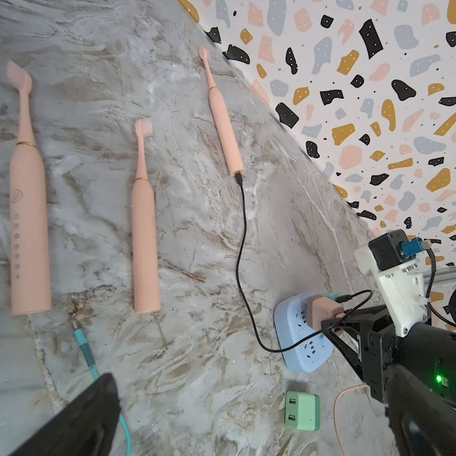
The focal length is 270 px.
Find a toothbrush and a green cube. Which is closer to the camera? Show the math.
Toothbrush: pixel (30, 268), depth ≈ 20.7 cm
Green cube: pixel (301, 403), depth ≈ 35.2 cm
Comparison: 20.7 < 35.2
Closer: toothbrush
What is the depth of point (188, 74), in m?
0.415
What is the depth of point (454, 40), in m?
0.426
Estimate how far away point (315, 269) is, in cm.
49.9
